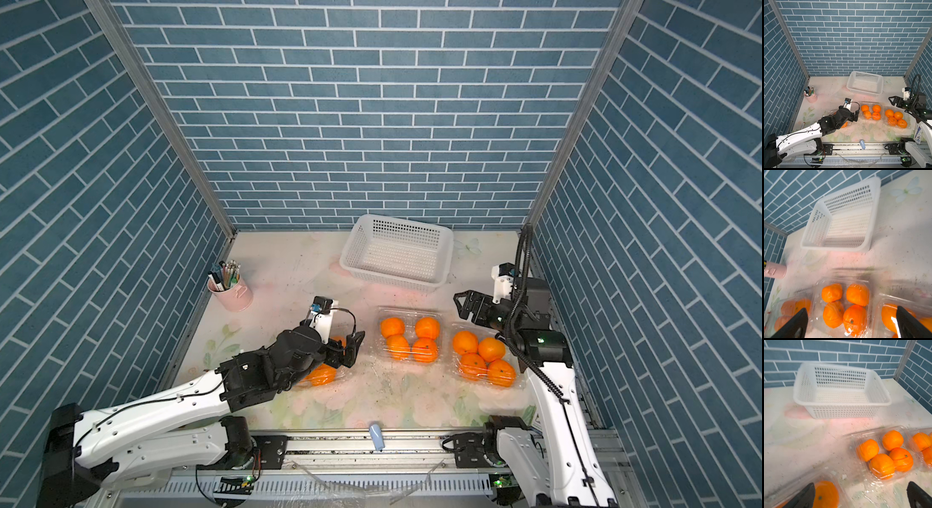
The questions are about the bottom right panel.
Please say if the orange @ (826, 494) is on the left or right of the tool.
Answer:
Left.
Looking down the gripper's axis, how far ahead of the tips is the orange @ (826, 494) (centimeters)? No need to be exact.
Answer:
~6 cm.
